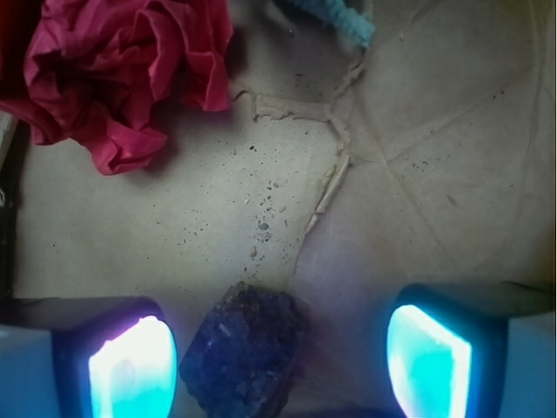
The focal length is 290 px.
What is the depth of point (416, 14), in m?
0.079
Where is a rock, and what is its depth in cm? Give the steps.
Location: (237, 366)
Edges: (194, 339), (292, 369)
Span in pixels = √((292 − 194)² + (369 − 339)²) = 102 px
Real span ≈ 2.8 cm
Depth = focal length × real span ÷ span in pixels = 290 × 2.8 ÷ 102 = 8.0 cm
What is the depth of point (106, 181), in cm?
9.9
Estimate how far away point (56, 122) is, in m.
0.070
